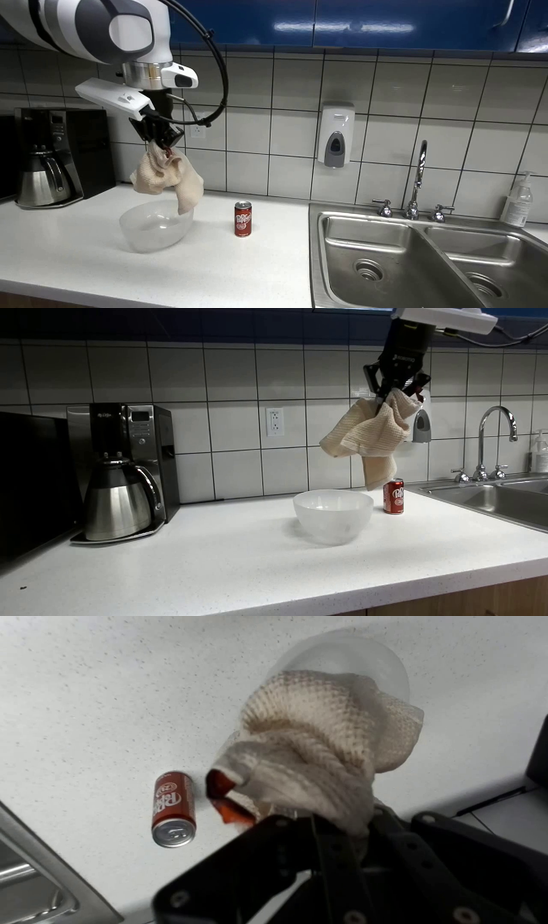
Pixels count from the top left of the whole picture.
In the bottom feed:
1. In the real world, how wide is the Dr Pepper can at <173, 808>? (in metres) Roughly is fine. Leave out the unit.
0.05
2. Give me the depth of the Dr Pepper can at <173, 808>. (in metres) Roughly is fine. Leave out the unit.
0.40
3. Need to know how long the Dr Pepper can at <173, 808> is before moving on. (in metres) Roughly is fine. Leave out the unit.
0.11
